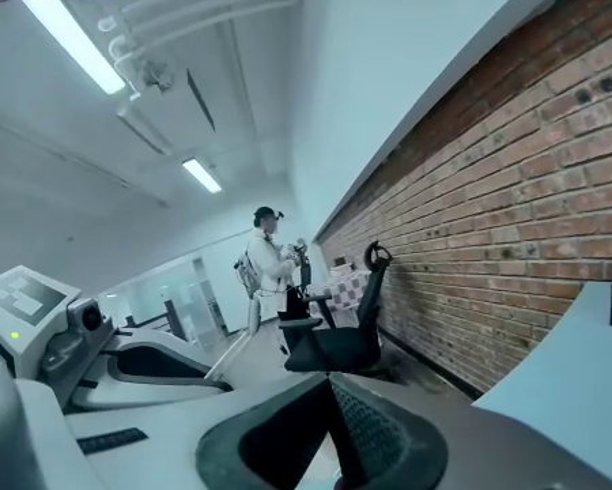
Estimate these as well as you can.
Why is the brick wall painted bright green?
It isn't green; the bricks are reddish-brown.
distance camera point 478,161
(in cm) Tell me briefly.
I'd say 53.5 cm.
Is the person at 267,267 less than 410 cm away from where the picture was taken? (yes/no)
yes
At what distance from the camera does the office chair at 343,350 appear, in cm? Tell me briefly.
I'd say 113.2 cm.
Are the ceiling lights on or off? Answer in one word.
On
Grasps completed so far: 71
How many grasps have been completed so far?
71 grasps
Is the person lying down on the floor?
No, the person is standing up.
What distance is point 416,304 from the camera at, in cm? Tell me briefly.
Around 118.4 cm.
